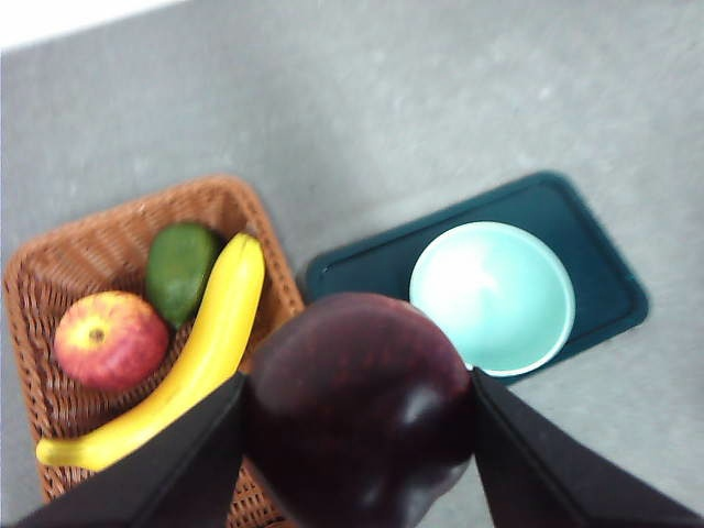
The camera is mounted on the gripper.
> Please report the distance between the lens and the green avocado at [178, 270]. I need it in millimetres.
375 millimetres
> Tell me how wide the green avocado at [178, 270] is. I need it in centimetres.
4.7 centimetres
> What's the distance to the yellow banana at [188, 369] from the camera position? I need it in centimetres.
36.0 centimetres
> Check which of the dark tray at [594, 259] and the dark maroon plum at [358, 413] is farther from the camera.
The dark tray
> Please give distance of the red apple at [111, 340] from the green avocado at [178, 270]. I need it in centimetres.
6.7 centimetres
